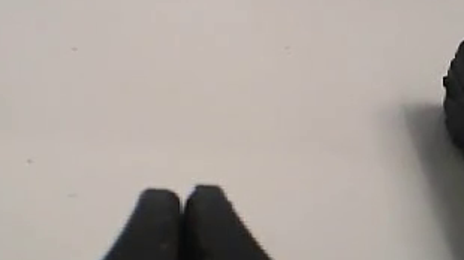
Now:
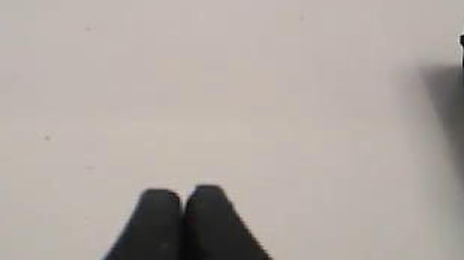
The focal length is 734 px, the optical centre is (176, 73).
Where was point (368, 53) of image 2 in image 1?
[353, 87]
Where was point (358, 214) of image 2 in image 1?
[338, 253]
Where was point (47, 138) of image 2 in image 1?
[32, 161]
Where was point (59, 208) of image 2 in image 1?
[42, 235]
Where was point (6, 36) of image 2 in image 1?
out of view
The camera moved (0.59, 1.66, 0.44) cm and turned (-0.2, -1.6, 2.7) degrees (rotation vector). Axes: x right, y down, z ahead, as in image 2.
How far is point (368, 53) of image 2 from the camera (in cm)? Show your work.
In image 1: (353, 87)
Lens distortion: small
Without the rotation = (353, 87) rotated by (0.2, 1.6, -2.7) degrees = (375, 76)
Disparity in y = 76 - 53 = 23 px
Pixels from centre = 76 - 73 = 3 px
Depth = (focal length · move down - pixels from centre · move ahead) / disparity = (734 · 1.66 - 3 · 0.44) / 23 = (1218.44 - 1.32) / 23 = 1217.12 / 23 = 52.9 cm
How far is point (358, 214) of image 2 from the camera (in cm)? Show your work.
In image 1: (338, 253)
Lens distortion: small
Without the rotation = (338, 253) rotated by (0.2, 1.6, -2.7) degrees = (368, 243)
Disparity in y = 243 - 214 = 29 px
Pixels from centre = 243 - 73 = 170 px
Depth = (focal length · move down - pixels from centre · move ahead) / disparity = (734 · 1.66 - 170 · 0.44) / 29 = (1218.44 - 74.8) / 29 = 1143.64 / 29 = 39.4 cm
